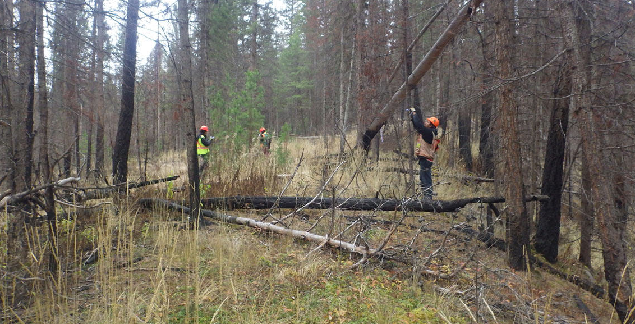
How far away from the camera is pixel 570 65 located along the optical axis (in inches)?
191

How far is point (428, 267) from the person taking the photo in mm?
4289

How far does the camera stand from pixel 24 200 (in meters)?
3.12

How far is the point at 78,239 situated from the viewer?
13.4 ft

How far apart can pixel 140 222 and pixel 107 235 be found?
6.57 ft

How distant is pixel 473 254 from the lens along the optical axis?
142 inches

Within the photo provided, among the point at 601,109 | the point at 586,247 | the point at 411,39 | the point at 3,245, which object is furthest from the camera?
the point at 411,39

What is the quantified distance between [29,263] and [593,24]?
748 cm

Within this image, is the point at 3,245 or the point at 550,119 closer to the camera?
the point at 3,245

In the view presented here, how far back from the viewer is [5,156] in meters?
3.36

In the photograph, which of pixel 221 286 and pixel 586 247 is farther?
pixel 586 247

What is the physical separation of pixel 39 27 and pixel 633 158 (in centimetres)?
930

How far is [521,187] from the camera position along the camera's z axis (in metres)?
5.23

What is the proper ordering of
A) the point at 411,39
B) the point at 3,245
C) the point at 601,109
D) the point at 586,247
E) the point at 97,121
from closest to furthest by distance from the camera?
the point at 3,245, the point at 601,109, the point at 586,247, the point at 97,121, the point at 411,39

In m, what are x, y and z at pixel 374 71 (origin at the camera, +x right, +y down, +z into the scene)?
(1.51, -2.38, 9.37)

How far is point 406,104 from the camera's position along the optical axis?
35.8 ft

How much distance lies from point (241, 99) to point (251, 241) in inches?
248

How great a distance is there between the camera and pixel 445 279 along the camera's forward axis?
3.98 m

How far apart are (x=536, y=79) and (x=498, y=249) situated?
3529mm

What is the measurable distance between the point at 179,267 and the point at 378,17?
7936 mm

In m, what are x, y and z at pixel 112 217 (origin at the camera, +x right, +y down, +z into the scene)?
(-2.19, 0.59, 3.77)

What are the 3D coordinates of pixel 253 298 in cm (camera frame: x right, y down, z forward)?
(-56, 119, 311)

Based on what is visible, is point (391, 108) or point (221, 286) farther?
point (391, 108)
